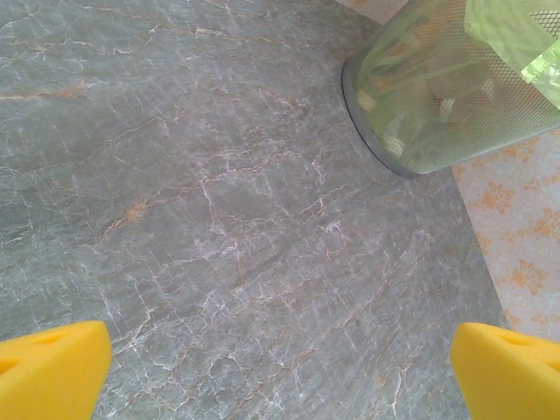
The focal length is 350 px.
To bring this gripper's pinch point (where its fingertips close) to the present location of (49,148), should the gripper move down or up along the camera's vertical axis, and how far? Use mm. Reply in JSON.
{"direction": "up", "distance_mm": 77}

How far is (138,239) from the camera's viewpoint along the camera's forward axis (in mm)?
246

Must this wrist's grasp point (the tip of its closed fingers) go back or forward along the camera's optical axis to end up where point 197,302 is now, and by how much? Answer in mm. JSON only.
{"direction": "forward", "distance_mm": 163}

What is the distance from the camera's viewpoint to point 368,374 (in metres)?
0.337

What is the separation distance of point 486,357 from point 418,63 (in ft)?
1.295

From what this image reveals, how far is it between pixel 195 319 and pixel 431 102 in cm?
34.8

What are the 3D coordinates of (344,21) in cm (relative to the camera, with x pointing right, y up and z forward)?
(11.0, 30.3, 54.7)

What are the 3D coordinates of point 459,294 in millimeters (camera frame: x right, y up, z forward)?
(265, -120, 492)

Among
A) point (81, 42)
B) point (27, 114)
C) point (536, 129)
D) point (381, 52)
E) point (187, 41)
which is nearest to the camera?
point (27, 114)

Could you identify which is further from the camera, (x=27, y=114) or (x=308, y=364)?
(x=308, y=364)

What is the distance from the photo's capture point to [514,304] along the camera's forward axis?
23.08 inches

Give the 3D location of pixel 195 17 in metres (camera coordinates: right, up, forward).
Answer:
(-0.082, 0.199, 0.351)

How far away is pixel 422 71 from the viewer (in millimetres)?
394

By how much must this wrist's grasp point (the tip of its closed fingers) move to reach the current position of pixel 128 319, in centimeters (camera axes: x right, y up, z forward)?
(-9.8, -3.7, 13.2)

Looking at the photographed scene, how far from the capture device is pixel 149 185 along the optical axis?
263mm

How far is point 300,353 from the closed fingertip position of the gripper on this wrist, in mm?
223

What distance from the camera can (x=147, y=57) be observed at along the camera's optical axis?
299 mm

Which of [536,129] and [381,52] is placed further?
[381,52]

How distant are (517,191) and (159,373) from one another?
623mm

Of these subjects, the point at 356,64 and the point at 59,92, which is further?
the point at 356,64

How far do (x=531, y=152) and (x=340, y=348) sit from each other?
49.4 centimetres

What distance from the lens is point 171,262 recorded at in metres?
0.255

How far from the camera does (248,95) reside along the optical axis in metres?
0.360

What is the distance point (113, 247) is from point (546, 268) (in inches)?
25.24

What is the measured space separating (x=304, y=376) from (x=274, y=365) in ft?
0.107

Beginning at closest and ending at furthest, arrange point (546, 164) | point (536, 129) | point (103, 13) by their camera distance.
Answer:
point (103, 13), point (536, 129), point (546, 164)

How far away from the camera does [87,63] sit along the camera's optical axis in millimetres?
264
